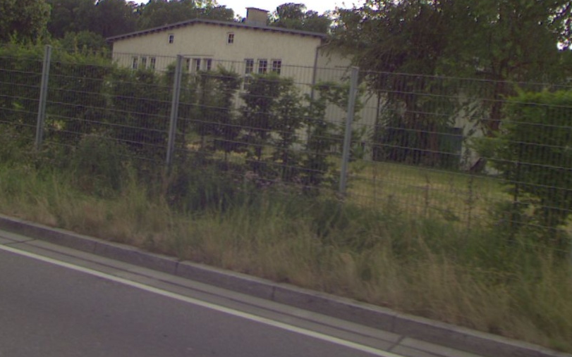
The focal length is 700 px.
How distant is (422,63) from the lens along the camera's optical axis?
85.8 feet

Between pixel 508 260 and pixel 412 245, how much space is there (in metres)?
0.94

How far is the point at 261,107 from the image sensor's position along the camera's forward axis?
10.3 m

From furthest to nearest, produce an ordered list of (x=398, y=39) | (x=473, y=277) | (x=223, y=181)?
(x=398, y=39) > (x=223, y=181) > (x=473, y=277)

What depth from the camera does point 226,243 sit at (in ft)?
23.3

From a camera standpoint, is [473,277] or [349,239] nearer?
[473,277]

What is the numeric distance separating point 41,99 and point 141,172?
85.7 inches

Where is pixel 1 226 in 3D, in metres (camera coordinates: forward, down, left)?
(7.60, 0.52, 3.21)

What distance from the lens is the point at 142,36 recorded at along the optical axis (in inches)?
1829

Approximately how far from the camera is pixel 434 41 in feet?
85.8

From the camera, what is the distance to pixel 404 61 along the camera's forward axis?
26.9m

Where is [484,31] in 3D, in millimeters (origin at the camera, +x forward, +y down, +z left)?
(24865, -4978, -6853)

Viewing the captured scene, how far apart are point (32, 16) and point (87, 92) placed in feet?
114

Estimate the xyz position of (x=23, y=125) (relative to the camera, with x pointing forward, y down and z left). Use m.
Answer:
(12.34, -0.93, 4.83)

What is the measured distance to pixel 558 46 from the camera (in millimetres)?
28640

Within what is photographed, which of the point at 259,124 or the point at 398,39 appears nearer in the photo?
the point at 259,124

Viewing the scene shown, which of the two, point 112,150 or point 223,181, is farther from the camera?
point 112,150

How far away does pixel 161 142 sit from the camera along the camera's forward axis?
10872 mm

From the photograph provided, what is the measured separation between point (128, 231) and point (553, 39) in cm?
2351

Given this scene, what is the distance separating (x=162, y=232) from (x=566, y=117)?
15.8 feet

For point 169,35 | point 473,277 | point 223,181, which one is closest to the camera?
point 473,277

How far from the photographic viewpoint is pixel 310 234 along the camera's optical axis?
274 inches

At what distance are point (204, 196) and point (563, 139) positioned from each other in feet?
14.1
